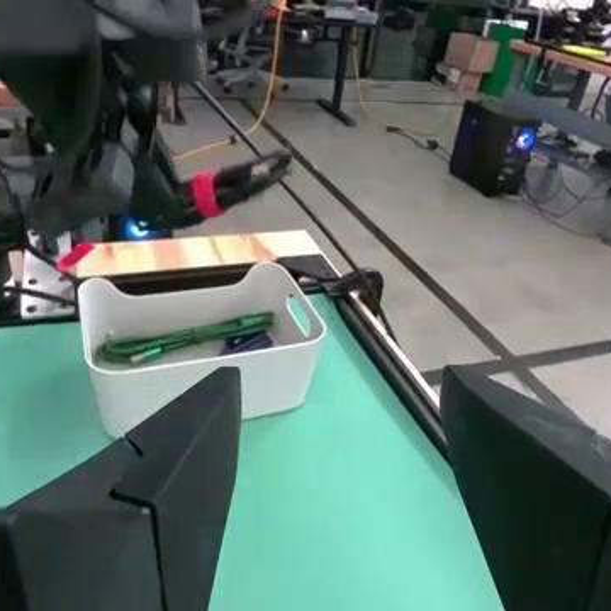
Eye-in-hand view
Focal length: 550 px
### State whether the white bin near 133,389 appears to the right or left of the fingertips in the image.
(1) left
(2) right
1

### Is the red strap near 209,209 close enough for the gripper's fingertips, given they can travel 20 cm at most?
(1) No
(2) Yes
1

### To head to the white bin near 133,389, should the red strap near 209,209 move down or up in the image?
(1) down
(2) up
1

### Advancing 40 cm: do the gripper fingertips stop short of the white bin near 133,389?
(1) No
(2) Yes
1

